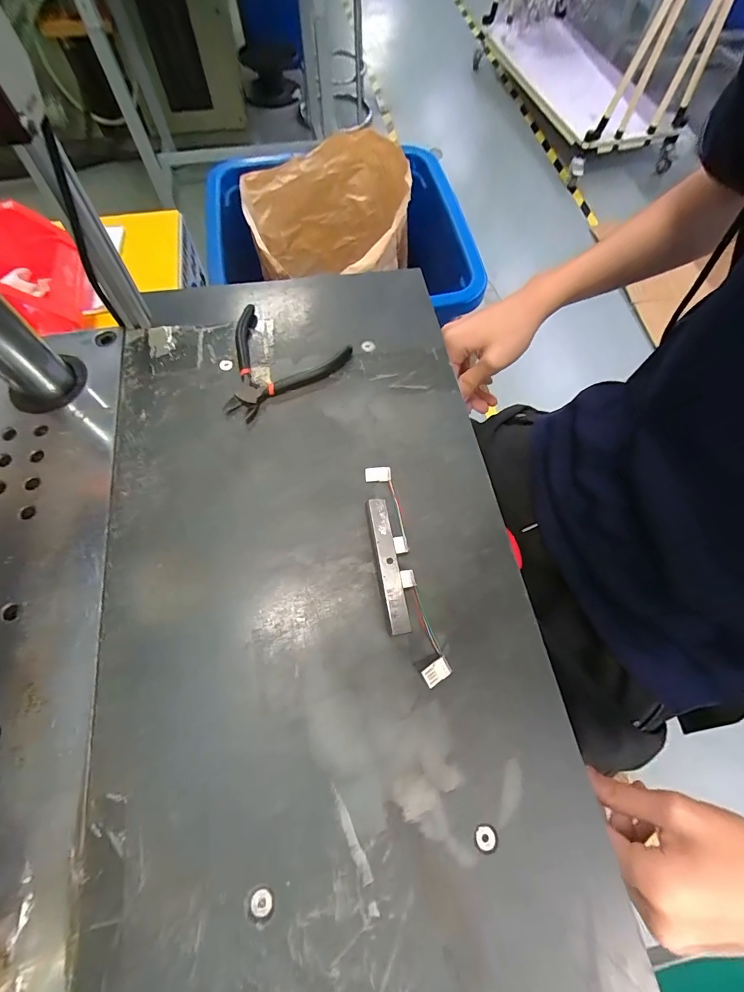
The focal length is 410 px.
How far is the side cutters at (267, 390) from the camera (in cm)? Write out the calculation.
Edge pixels: (238, 319), (347, 364)
Physical size ~ 10.6 cm
Size in pixels = sqrt((347 - 238)**2 + (364 - 319)**2) = 118 px
Depth = focal length * physical size / size in pixels = 410 * 10.6 / 118 = 36.8 cm
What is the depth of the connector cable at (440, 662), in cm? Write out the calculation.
Edge pixels: (401, 571), (445, 680)
Physical size ~ 8.2 cm
Size in pixels = sqrt((445 - 401)**2 + (680 - 571)**2) = 118 px
Depth = focal length * physical size / size in pixels = 410 * 8.2 / 118 = 28.5 cm
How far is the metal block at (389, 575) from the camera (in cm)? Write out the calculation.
Edge pixels: (377, 498), (403, 634)
Physical size ~ 10.1 cm
Size in pixels = sqrt((403 - 377)**2 + (634 - 498)**2) = 138 px
Depth = focal length * physical size / size in pixels = 410 * 10.1 / 138 = 30.0 cm
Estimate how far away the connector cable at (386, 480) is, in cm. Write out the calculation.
Edge pixels: (375, 466), (399, 555)
Physical size ~ 7.1 cm
Size in pixels = sqrt((399 - 375)**2 + (555 - 466)**2) = 92 px
Depth = focal length * physical size / size in pixels = 410 * 7.1 / 92 = 31.6 cm
